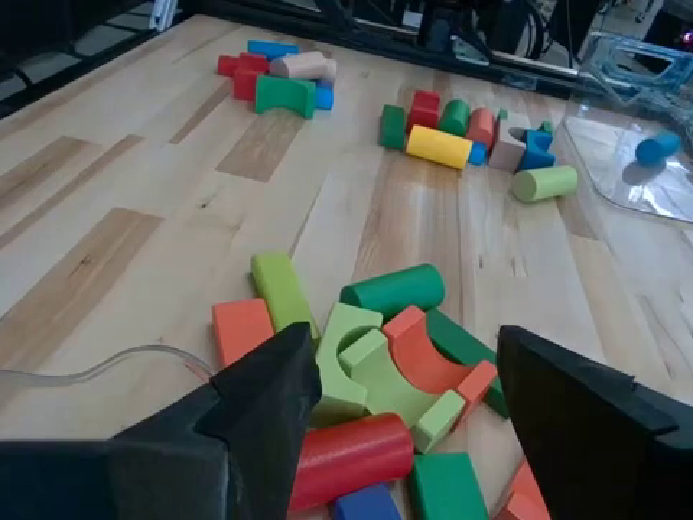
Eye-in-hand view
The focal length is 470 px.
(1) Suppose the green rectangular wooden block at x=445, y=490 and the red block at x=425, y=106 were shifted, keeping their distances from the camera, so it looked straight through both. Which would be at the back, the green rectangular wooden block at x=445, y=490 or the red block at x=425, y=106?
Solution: the red block
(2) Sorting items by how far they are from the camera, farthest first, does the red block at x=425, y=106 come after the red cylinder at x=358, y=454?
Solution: no
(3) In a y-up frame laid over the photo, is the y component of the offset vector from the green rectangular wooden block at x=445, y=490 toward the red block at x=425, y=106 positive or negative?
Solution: positive
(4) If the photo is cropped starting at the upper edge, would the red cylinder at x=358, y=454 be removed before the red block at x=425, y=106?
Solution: no
